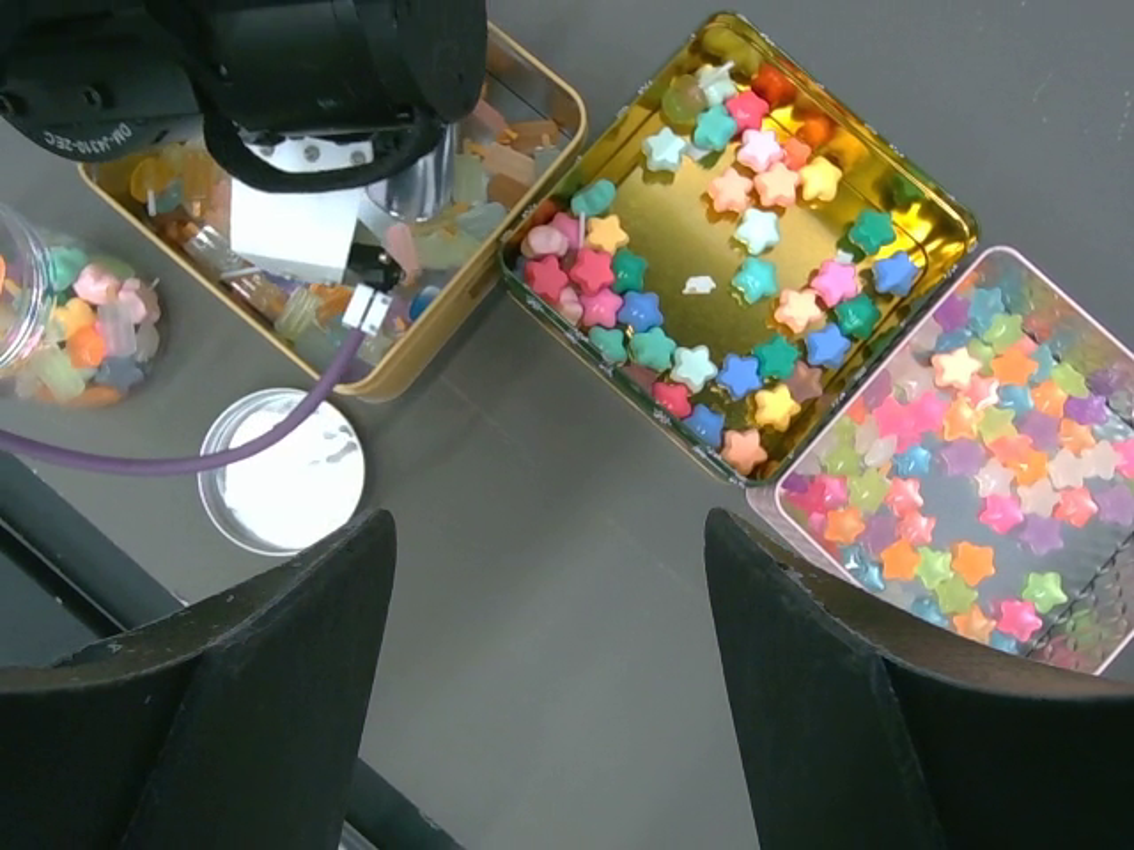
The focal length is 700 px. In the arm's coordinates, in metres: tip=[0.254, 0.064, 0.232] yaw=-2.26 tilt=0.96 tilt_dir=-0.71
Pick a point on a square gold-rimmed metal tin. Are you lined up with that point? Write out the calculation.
Square gold-rimmed metal tin: at (679, 234)
Going straight down, the gripper lands at: (545, 503)
Error right in the picture: about 0.071 m
Error up in the picture: about 0.144 m
Picture right, in the arm's axes = (cos(yaw), sin(yaw)) = (cos(-2.26), sin(-2.26)) = (-0.636, -0.772)
Picture up, in the arm's axes = (-sin(yaw), cos(yaw)) = (0.772, -0.636)
Move = error right * picture right + error up * picture up = 0.071 * (-0.636, -0.772) + 0.144 * (0.772, -0.636) = (0.066, -0.146) m
Target = tip + move = (0.254, 0.064) + (0.066, -0.146) = (0.320, -0.082) m
Distance to move = sqrt(0.066^2 + (-0.146)^2) = 0.160 m
Lined up (within 0.02 m)? 0.160 >= 0.02, so no
